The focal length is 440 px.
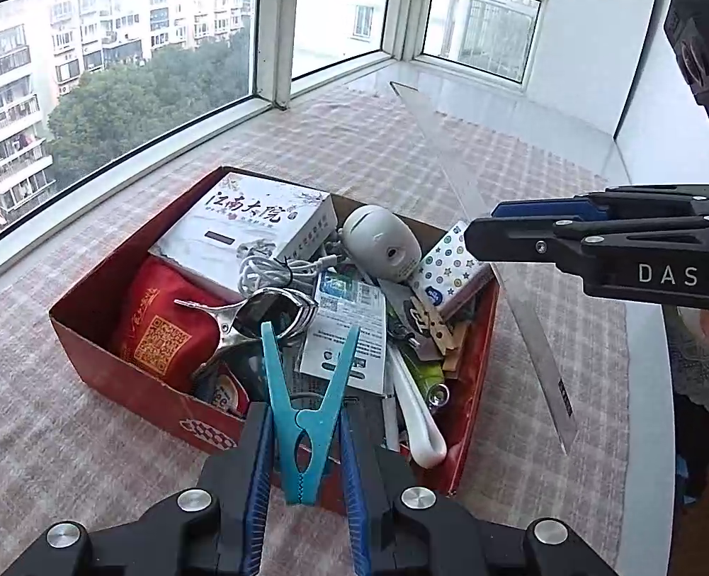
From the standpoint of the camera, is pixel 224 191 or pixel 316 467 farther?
pixel 224 191

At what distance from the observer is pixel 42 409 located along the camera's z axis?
0.290 m

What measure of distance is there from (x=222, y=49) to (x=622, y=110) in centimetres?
117.9

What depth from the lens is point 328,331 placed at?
0.291m

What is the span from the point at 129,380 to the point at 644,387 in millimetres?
515

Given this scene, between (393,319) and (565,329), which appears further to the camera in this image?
(565,329)

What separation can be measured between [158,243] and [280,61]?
56.8 cm

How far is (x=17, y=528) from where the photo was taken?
8.35 inches

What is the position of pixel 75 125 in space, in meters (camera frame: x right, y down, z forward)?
(-0.363, -0.221, 0.462)

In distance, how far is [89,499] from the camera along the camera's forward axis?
0.248 meters

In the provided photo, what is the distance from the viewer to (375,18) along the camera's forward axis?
46.05 inches

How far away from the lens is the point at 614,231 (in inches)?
5.30

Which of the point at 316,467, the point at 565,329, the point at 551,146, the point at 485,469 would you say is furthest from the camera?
the point at 551,146

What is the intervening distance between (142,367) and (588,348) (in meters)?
0.451

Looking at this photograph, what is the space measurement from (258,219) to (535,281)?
0.352 meters

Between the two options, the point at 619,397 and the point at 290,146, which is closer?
the point at 619,397

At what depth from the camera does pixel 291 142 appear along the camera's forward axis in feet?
2.305

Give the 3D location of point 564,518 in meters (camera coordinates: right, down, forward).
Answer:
(0.180, 0.187, 0.295)

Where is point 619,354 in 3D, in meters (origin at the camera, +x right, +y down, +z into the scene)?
(0.317, 0.075, 0.445)

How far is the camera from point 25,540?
0.209 meters

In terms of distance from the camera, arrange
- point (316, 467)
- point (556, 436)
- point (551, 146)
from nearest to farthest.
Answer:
1. point (316, 467)
2. point (556, 436)
3. point (551, 146)

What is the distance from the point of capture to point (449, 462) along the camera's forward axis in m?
0.254

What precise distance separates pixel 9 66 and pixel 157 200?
10.88 inches
